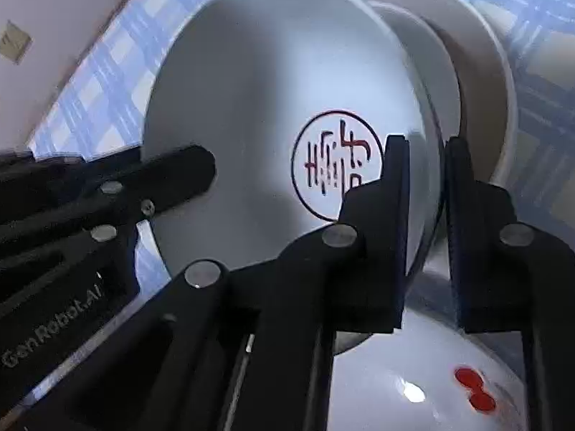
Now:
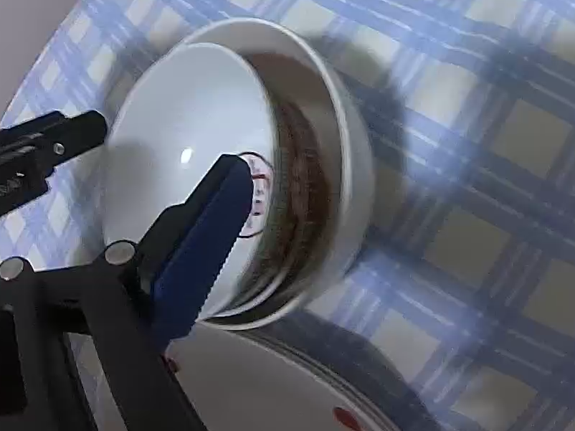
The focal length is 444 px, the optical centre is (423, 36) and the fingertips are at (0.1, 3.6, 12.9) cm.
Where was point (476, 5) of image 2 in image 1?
out of view
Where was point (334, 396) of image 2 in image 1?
[459, 356]
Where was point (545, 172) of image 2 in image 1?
out of view
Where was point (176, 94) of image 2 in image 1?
[311, 48]
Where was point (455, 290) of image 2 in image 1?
out of view
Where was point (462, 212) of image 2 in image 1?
out of view
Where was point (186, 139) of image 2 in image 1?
[314, 98]
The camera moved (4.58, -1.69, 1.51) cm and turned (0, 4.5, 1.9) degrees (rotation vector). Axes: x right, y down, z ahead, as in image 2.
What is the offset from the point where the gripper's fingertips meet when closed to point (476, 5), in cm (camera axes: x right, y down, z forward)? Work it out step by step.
In image 1: out of view, so can't triangulate
Estimated depth ≈ 23.9 cm
Right of the camera = (x − centre x) × depth / focal length = (476 − 423) × 23.9 / 444 = 2.9 cm
Down from the camera = (y − centre y) × depth / focal length = (5 − 36) × 23.9 / 444 = -1.7 cm
From the fingertips = (right, down, depth) − fingertips = (2.9, -1.7, 23.9) − (0.1, 3.6, 12.9) = (2.8, -5.3, 11.0) cm
Between the fingers? no
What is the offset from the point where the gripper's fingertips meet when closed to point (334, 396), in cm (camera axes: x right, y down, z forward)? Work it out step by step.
In image 1: (459, 356)
Lens distortion: too large to triangulate
Estimated depth ≈ 13.6 cm
Right of the camera ≈ -3.7 cm
Down from the camera ≈ 15.0 cm
From the fingertips = (right, down, depth) − fingertips = (-3.7, 15.0, 13.6) − (0.1, 3.6, 12.9) = (-3.8, 11.4, 0.7) cm
Between the fingers? no
